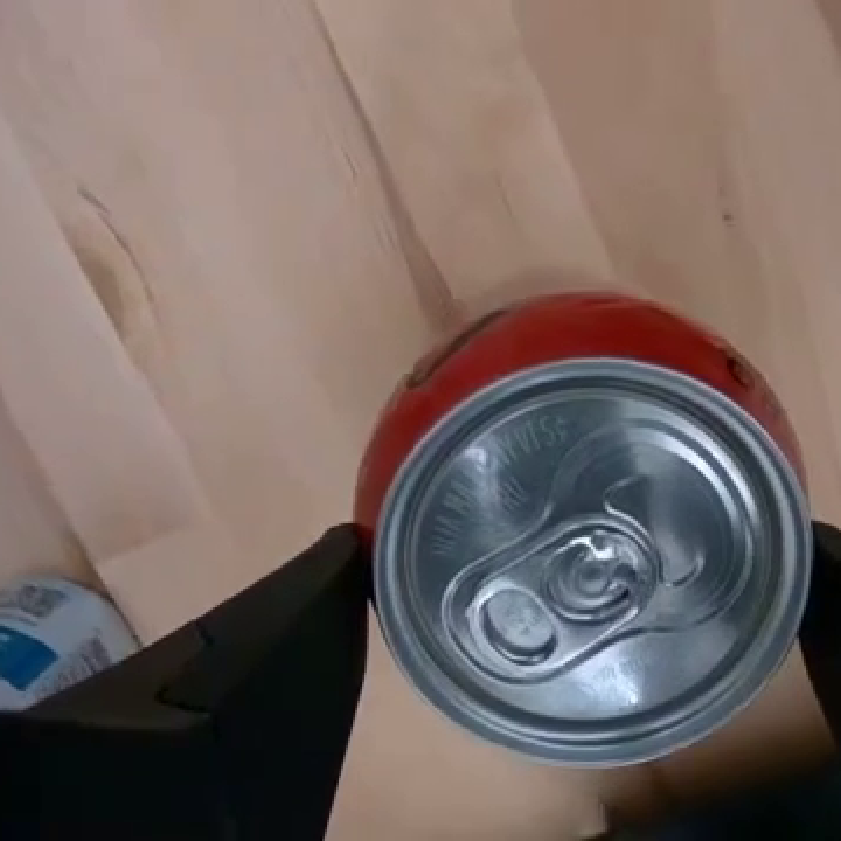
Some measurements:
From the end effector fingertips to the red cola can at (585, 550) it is 1.4 cm.
